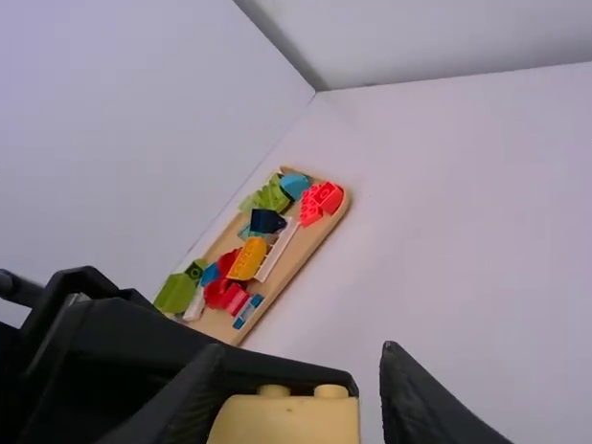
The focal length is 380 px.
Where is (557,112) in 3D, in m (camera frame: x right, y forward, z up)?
(0.226, 0.320, 0.095)

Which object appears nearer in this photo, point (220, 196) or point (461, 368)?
point (461, 368)

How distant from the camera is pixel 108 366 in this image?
0.10 metres

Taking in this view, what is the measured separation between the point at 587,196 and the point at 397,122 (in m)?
0.28

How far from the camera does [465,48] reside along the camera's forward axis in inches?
17.81

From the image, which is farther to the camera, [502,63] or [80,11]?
[80,11]

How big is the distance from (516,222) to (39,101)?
707 millimetres

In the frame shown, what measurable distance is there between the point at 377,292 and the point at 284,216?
217mm

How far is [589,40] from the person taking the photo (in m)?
0.34

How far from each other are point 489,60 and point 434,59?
8.4 cm

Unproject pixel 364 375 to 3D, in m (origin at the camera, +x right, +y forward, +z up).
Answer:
(0.055, 0.297, -0.123)

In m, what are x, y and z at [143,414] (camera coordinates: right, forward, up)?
(-0.025, 0.061, -0.032)

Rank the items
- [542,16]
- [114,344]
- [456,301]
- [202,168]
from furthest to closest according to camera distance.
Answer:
[202,168], [542,16], [456,301], [114,344]

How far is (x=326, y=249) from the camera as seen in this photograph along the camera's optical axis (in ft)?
1.45

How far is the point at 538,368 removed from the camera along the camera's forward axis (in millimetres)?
214

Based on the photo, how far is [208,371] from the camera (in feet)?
0.25

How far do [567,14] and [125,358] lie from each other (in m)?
0.43

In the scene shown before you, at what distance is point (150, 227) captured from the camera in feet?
2.40

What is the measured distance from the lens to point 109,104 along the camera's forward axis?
66.2 centimetres

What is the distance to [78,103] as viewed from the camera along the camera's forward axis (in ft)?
2.11

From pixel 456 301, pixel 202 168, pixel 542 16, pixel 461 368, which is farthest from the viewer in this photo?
pixel 202 168

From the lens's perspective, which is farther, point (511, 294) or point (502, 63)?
point (502, 63)

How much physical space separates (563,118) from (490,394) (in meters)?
0.24
